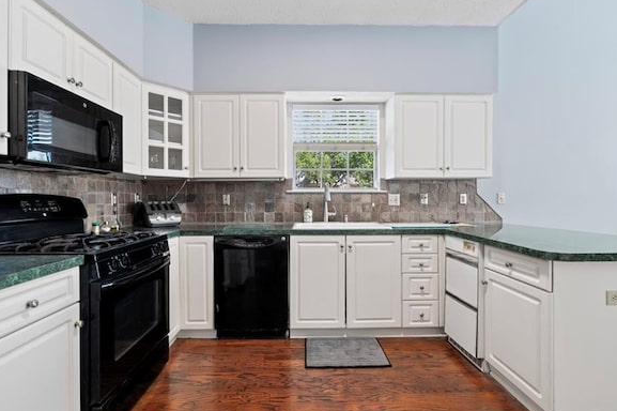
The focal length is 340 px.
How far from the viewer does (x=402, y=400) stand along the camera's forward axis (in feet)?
6.66

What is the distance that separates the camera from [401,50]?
3207 mm

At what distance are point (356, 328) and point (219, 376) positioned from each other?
3.84 feet

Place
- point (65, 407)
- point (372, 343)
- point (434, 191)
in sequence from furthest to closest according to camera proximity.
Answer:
point (434, 191), point (372, 343), point (65, 407)

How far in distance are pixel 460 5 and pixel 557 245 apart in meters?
2.15

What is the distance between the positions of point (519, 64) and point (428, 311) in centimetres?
269

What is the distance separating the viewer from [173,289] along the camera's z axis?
9.07 feet

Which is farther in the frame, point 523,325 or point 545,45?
point 545,45

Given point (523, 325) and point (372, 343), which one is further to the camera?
point (372, 343)

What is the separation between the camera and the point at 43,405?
130 cm

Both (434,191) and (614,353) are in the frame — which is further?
(434,191)

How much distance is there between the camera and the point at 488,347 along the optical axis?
2272mm

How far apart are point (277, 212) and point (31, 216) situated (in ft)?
6.58

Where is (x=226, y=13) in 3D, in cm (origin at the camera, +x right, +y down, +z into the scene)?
(-72, -167, 296)

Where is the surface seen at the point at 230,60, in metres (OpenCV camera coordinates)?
(-0.72, -1.34, 3.16)

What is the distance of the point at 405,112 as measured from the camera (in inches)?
126

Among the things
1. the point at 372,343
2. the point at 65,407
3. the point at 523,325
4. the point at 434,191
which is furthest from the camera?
the point at 434,191

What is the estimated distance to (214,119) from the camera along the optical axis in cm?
314

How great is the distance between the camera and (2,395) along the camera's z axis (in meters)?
1.12

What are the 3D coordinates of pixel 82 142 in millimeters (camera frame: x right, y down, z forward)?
(-1303, -363, 1971)

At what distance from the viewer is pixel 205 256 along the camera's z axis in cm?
286

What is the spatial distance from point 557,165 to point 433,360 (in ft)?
8.27

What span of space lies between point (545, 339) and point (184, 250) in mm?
2484
